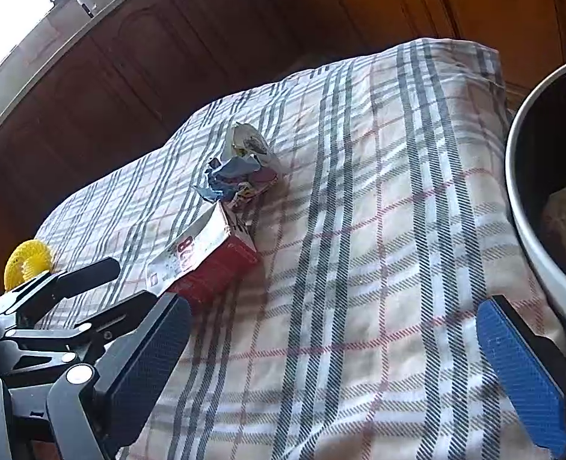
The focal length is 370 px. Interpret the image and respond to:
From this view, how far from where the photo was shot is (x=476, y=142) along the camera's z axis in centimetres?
18.9

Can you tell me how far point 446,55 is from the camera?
0.919 feet

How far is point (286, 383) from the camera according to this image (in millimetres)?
186

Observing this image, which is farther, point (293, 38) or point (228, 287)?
point (293, 38)

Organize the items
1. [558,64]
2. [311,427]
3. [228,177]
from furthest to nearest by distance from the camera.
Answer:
[558,64] → [228,177] → [311,427]

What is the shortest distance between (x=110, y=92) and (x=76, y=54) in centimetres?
22.7

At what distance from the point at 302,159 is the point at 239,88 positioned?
53.99 inches

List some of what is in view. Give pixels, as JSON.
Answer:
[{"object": "round white trash bin", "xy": [563, 261]}]

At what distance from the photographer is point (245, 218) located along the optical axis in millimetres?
293

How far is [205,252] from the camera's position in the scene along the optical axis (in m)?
0.245

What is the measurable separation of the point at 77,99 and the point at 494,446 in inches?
64.09

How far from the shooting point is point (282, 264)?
9.44 inches

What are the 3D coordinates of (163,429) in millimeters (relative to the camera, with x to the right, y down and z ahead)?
(-81, 130, 209)

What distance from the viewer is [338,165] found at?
267 millimetres

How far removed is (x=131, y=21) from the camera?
1.220 metres

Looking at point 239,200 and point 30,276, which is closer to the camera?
point 239,200

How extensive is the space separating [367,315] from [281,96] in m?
0.284

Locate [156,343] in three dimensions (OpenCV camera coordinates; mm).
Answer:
(-36, 32, 96)
